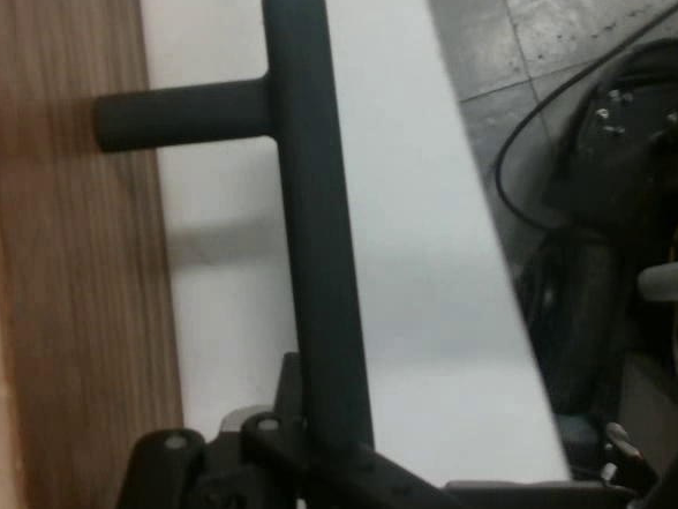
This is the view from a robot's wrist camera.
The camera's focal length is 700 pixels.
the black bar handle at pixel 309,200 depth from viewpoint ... 12.9 centimetres
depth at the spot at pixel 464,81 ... 80.8 centimetres
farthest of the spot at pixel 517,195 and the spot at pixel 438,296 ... The spot at pixel 517,195
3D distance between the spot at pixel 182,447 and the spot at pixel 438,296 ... 13.1 centimetres
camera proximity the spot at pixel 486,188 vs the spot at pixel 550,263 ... The spot at pixel 550,263
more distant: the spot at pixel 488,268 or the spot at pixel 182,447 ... The spot at pixel 488,268
